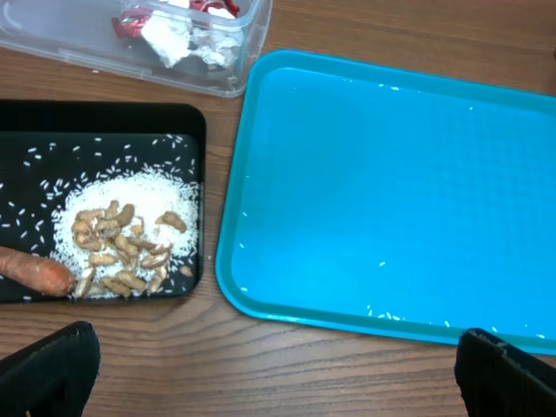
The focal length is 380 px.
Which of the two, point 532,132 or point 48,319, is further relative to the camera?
point 532,132

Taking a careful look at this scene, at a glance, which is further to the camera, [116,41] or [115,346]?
[116,41]

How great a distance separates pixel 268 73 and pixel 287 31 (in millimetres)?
74

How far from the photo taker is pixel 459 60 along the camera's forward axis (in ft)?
1.58

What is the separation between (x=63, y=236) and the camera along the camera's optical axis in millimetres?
342

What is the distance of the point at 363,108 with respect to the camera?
43.4 cm

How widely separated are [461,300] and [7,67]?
0.53m

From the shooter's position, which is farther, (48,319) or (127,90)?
(127,90)

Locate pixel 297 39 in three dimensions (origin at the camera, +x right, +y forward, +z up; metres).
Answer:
(0.024, 0.463, 0.208)

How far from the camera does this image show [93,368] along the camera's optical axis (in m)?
0.09

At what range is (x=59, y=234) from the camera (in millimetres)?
343

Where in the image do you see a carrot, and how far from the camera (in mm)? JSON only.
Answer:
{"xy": [7, 261], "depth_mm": 310}

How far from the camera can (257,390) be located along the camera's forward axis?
1.044 feet

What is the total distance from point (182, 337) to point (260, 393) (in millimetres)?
81

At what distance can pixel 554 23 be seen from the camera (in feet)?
1.74

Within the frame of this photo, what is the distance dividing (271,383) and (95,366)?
25.4 centimetres

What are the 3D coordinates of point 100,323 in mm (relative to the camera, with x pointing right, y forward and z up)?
(-153, 323, -99)

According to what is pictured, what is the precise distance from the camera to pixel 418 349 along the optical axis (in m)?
0.35
